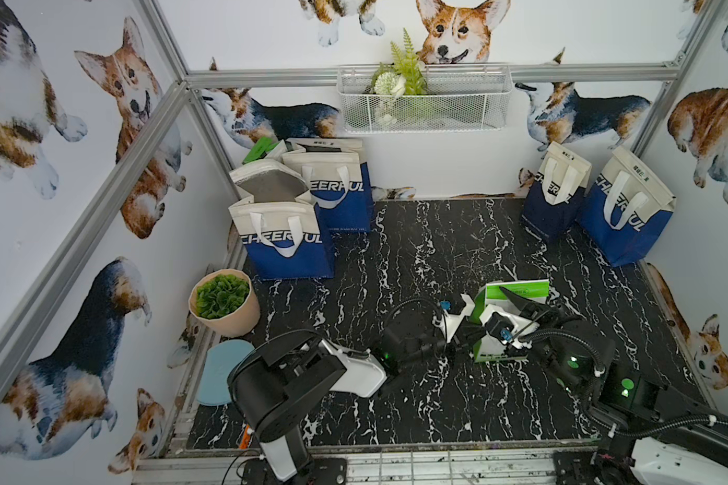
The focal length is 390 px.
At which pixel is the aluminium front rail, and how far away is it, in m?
(506, 471), 0.768 m
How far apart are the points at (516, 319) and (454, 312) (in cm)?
14.0
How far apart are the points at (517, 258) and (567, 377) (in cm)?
54.1
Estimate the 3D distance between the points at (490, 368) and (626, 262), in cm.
50.5
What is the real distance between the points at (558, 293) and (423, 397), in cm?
44.3
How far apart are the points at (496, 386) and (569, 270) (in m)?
0.397
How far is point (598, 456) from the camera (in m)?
0.677
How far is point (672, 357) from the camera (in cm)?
90.9
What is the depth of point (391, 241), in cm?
113.8
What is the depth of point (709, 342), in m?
0.904
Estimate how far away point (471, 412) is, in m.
0.836
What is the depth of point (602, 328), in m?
0.958
